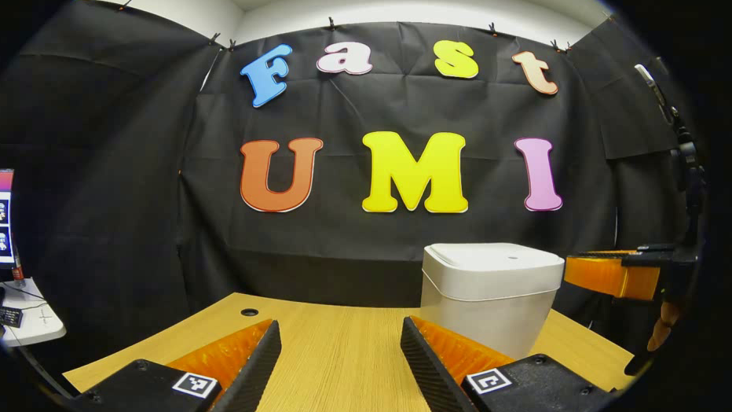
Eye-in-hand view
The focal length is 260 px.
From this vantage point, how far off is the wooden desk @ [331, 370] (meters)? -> 0.364
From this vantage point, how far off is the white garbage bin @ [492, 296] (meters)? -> 0.252
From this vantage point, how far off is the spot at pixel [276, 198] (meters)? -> 0.766
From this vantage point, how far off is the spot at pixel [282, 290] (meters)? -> 0.720
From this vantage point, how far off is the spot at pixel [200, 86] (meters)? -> 0.820
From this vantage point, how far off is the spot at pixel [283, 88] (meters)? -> 0.822
